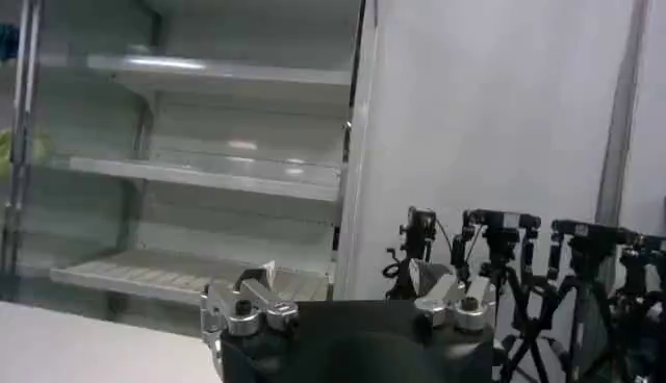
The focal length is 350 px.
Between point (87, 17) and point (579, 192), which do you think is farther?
point (579, 192)

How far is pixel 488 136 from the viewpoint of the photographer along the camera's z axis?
1487 millimetres

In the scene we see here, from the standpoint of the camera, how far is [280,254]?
1395 mm

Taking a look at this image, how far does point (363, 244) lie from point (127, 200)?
100.8 centimetres

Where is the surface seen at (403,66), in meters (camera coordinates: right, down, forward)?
(0.289, -0.578, 1.508)

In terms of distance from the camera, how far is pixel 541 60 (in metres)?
1.462

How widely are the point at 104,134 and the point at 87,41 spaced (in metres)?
0.318

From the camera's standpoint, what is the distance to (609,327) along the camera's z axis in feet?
3.309

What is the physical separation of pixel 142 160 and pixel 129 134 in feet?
0.382

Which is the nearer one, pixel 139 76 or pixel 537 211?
pixel 139 76

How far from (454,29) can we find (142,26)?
1.309 meters

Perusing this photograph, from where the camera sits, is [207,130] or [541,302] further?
[207,130]

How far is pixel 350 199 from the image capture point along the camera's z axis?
4.426ft

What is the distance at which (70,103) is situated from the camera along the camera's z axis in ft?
3.656

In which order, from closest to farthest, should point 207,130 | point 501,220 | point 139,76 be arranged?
point 501,220 → point 139,76 → point 207,130

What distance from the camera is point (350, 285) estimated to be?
1.444m

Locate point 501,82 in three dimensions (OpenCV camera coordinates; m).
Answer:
(0.708, -0.497, 1.480)

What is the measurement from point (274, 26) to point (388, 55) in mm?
505

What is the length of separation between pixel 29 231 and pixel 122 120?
0.516 meters

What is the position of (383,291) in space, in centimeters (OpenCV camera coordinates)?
(19.6, 39.8, 146.3)

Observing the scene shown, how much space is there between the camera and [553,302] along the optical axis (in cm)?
117.0

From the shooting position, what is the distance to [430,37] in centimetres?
150.0

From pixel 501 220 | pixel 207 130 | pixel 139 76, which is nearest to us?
pixel 501 220
